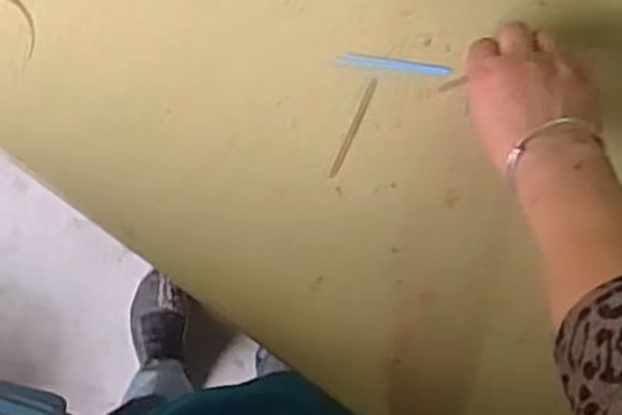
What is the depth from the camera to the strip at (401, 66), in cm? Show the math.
Edge pixels: (337, 59), (451, 73)
True size across the view ~ 9.5 cm
Size in pixels = sqrt((451 - 337)**2 + (73 - 59)**2) = 115 px
Focal length ~ 780 px
Distance = focal length * true size / size in pixels = 780 * 9.5 / 115 = 64.4 cm
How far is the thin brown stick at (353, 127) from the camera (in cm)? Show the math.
Edge pixels: (375, 76), (332, 179)
True size across the view ~ 9.3 cm
Size in pixels = sqrt((375 - 332)**2 + (179 - 76)**2) = 112 px
Distance = focal length * true size / size in pixels = 780 * 9.3 / 112 = 64.8 cm
